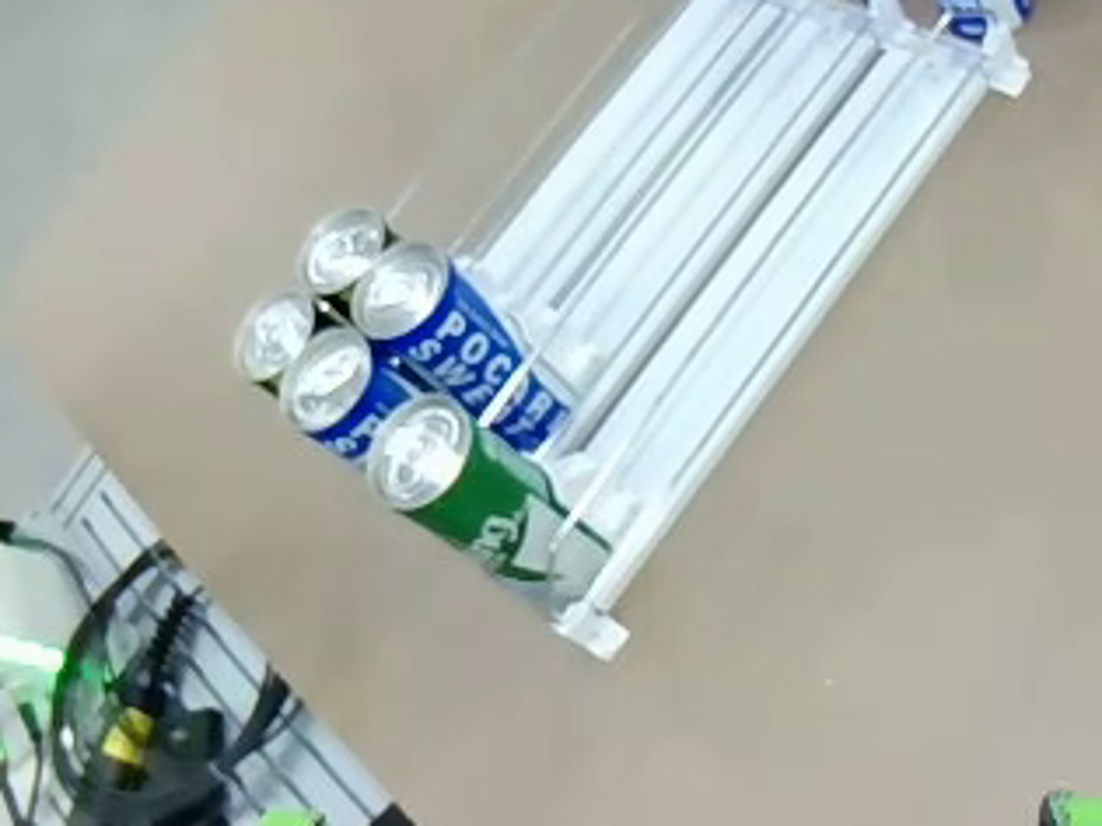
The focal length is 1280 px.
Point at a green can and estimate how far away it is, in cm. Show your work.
Pixel: (439, 467)
Opposite edges: (456, 544), (523, 458)
Size in the image = √((523 - 456)² + (544 - 458)²) = 109 px
Real size ≈ 4.6 cm
Distance from the camera = focal length × real size / size in the image = 1280 × 4.6 / 109 = 54.0 cm
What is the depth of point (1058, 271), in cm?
59.9
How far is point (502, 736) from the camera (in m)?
0.61
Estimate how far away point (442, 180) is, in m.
0.79
